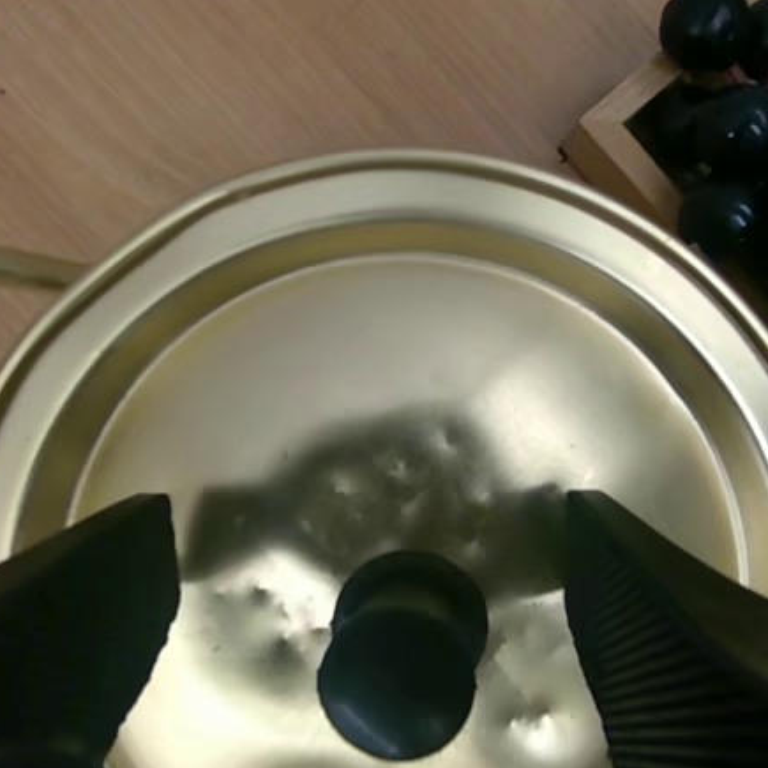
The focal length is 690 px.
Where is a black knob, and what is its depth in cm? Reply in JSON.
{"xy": [398, 652], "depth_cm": 10.0}
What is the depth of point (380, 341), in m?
0.131
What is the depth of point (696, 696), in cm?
6.7
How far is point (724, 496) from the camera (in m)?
0.131
